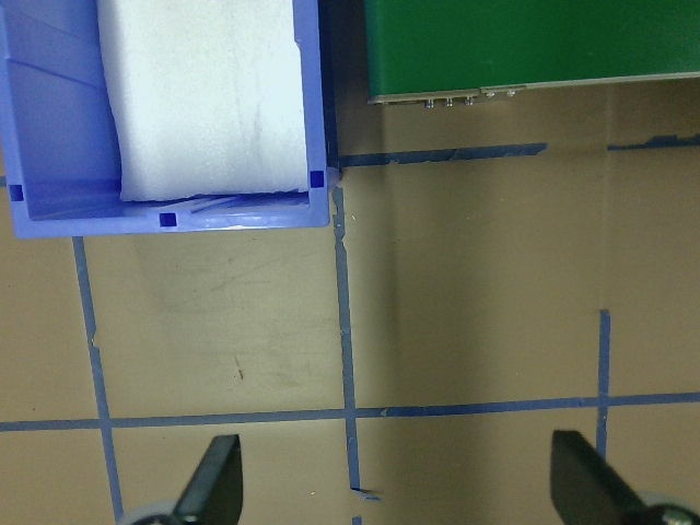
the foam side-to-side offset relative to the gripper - 134 mm to the left
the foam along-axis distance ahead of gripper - 266 mm
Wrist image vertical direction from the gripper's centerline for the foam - Up
